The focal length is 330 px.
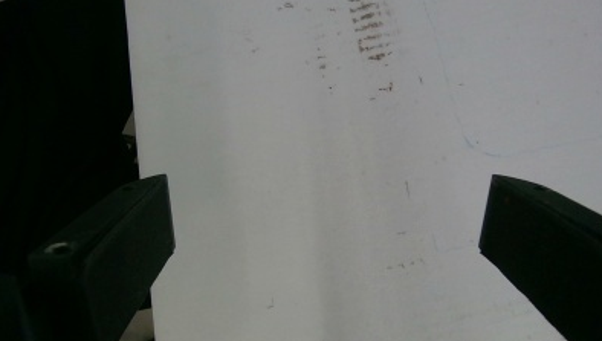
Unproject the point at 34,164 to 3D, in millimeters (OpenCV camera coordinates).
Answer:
(-314, -7, 382)

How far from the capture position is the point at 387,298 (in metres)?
0.28

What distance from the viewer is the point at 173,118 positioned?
31.0 cm

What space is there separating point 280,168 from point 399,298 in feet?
0.50

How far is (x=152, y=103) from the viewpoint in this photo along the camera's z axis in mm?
312

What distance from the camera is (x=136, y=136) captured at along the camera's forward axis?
1.009 feet

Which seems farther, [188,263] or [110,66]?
[110,66]

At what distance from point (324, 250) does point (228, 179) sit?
0.11 metres

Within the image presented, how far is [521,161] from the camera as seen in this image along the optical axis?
308 mm

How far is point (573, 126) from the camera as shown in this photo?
0.31 m

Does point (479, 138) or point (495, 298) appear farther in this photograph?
point (479, 138)

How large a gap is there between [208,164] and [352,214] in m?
0.14

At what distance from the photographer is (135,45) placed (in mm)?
322

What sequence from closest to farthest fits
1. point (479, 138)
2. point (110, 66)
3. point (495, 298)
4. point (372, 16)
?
point (495, 298), point (479, 138), point (372, 16), point (110, 66)

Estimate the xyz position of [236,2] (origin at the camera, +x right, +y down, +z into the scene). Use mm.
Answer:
(-66, -170, 332)

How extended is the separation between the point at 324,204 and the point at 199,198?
113mm

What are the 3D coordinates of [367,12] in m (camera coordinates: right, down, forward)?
(0.067, -0.158, 0.332)

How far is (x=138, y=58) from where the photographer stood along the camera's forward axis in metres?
0.32

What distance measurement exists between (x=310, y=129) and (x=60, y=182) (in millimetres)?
322

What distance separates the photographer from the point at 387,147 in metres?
0.31

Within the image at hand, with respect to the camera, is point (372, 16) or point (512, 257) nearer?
point (512, 257)

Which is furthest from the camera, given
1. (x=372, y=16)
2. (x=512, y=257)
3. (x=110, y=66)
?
(x=110, y=66)

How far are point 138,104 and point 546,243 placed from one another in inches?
12.84
